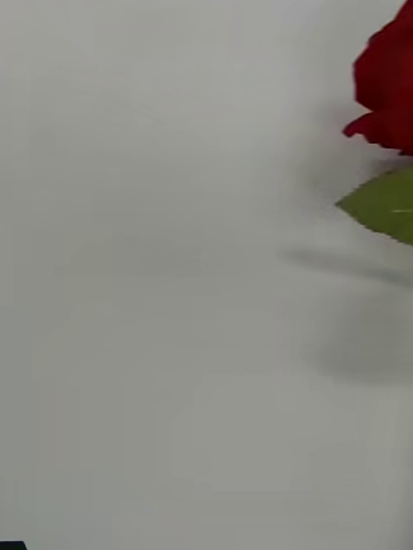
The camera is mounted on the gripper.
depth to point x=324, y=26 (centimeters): 28.5
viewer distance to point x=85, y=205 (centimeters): 29.6
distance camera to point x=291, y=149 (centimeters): 27.4
